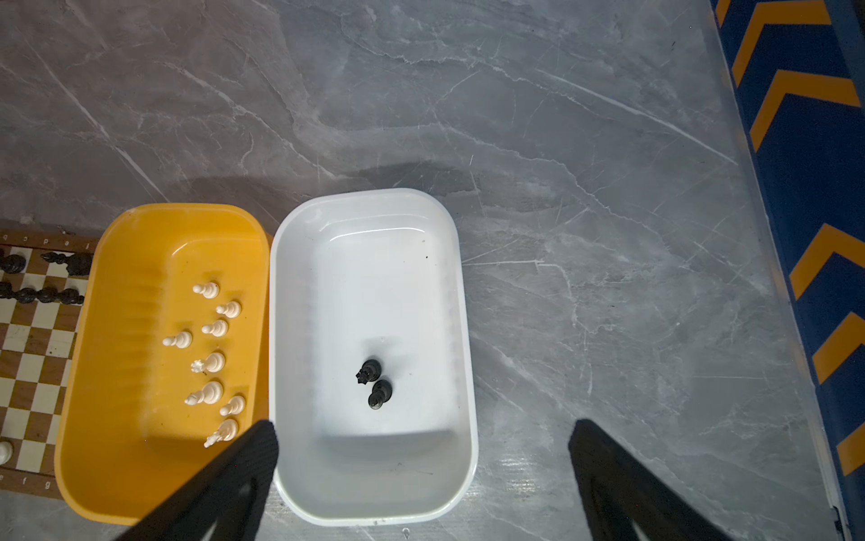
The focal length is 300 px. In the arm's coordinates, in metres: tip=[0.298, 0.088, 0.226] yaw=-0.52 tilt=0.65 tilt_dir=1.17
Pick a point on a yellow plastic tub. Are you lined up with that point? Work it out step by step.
Yellow plastic tub: at (130, 440)
Going straight down, the gripper lands at: (437, 355)
Offset right in the picture ≈ -0.299 m
Offset up in the picture ≈ -0.076 m
Picture right, in the arm's axes = (cos(yaw), sin(yaw)) = (cos(-0.52), sin(-0.52)) = (0.868, -0.497)
Picture up, in the arm's axes = (-sin(yaw), cos(yaw)) = (0.497, 0.868)
Move = offset right × picture right + offset up × picture up = -0.299 × (0.868, -0.497) + (-0.076) × (0.497, 0.868) = (-0.297, 0.083) m
Goal = tip + move = (0.298, 0.088) + (-0.297, 0.083) = (0.001, 0.171) m
Distance to move = √((-0.297)² + 0.083²) = 0.308 m
Lined up (within 0.02 m)? 0.308 ≥ 0.02, so no
